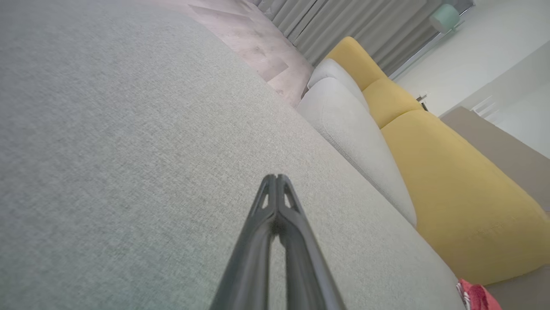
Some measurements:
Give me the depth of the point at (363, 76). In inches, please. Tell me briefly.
Along the camera's viewing axis, the point at (363, 76) is 99.7in out.
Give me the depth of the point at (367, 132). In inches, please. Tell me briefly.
Along the camera's viewing axis, the point at (367, 132) is 35.2in out.
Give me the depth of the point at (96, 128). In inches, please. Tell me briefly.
Along the camera's viewing axis, the point at (96, 128) is 5.5in out.
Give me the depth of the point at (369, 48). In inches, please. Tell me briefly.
Along the camera's viewing axis, the point at (369, 48) is 122.5in out.
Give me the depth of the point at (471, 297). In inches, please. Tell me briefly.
Along the camera's viewing axis, the point at (471, 297) is 17.1in out.
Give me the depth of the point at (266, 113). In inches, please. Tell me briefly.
Along the camera's viewing axis, the point at (266, 113) is 12.1in out.
